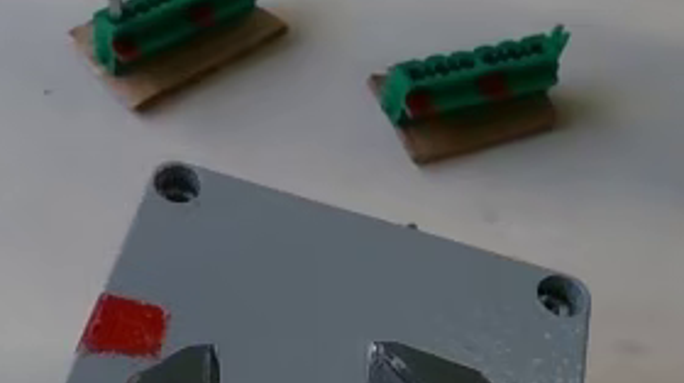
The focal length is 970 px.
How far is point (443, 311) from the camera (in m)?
0.149
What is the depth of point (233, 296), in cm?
14.7
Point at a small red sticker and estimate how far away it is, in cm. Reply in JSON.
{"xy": [128, 325], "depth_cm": 14.1}
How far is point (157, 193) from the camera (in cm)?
15.4
